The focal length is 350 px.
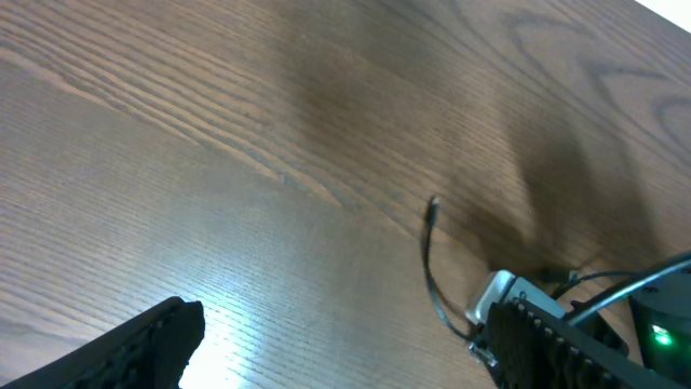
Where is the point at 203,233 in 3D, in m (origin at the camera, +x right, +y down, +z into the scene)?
(-0.128, 0.035, 0.310)

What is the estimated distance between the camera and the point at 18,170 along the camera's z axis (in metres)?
0.287

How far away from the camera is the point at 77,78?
0.975 feet

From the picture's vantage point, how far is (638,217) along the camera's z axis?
1.274 ft

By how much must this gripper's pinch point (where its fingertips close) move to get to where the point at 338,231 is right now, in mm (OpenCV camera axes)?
(-8, 1, 235)

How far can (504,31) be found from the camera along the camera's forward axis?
36.9 cm

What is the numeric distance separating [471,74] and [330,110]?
0.499ft

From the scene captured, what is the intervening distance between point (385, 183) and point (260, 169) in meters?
0.119

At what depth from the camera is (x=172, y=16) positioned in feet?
1.025

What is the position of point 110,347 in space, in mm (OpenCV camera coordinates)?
(-43, 28, 63)

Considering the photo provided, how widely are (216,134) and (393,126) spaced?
0.166 m

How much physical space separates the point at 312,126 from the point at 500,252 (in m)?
0.227

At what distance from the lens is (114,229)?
29.8cm

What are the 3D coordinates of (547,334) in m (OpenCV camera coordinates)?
(0.042, 0.029, 0.072)

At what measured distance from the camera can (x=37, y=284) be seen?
287mm

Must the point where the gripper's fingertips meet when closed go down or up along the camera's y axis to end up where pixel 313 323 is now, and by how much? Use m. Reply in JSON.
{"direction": "down", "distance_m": 0.085}

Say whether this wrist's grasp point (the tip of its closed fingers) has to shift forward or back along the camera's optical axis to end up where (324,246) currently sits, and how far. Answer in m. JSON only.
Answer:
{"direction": "forward", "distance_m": 0.232}

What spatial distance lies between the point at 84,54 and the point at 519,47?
418 millimetres

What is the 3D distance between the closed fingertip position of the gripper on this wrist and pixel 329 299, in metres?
0.241

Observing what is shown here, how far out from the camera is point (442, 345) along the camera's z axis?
34.4 cm

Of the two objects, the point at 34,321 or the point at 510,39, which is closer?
the point at 34,321

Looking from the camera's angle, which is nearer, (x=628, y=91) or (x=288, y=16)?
(x=288, y=16)

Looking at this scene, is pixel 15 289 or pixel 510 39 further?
pixel 510 39

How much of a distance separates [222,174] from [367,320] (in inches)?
7.49

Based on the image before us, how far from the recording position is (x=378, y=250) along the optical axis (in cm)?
33.6
